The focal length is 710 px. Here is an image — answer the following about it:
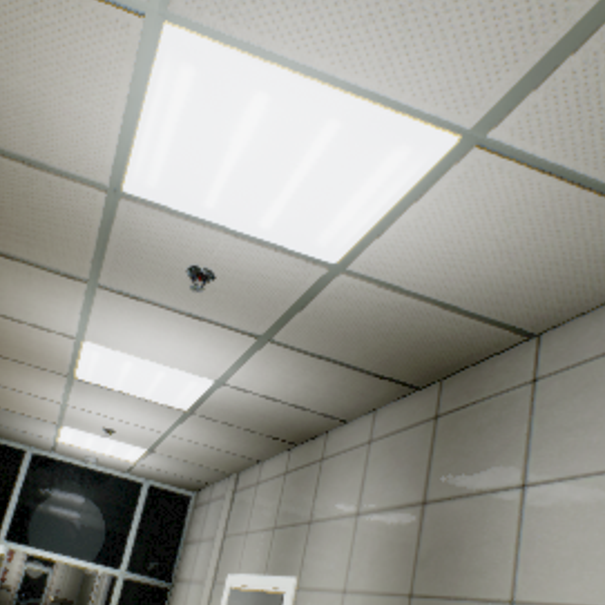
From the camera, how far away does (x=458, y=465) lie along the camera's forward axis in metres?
3.66

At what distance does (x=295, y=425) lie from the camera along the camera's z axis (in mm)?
5490

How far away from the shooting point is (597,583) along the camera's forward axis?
101 inches

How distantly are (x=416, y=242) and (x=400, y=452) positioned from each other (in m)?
1.80

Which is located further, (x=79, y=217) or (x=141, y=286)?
(x=141, y=286)

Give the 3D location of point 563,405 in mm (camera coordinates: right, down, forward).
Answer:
(1057, 444, 3098)

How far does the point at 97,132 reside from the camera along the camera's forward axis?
2587 millimetres

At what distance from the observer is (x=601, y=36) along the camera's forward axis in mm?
1933

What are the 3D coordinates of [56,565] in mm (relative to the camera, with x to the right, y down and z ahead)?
(-8398, 9002, 22644)

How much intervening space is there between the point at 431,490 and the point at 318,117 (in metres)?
2.24

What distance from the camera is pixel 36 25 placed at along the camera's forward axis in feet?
7.10

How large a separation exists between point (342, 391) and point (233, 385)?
31.2 inches

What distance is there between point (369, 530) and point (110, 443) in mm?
4124

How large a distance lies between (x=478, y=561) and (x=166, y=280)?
6.51 feet

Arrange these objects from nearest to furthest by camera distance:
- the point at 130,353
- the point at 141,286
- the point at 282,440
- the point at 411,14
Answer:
1. the point at 411,14
2. the point at 141,286
3. the point at 130,353
4. the point at 282,440

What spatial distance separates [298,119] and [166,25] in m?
0.50

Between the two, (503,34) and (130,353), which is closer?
(503,34)

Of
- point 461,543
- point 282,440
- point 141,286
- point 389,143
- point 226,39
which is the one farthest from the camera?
point 282,440

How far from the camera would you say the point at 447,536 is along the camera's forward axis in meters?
3.52

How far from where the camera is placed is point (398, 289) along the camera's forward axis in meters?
3.28

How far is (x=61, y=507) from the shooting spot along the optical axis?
8747 mm

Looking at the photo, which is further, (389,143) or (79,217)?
(79,217)

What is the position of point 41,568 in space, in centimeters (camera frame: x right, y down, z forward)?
(-889, 904, 2248)
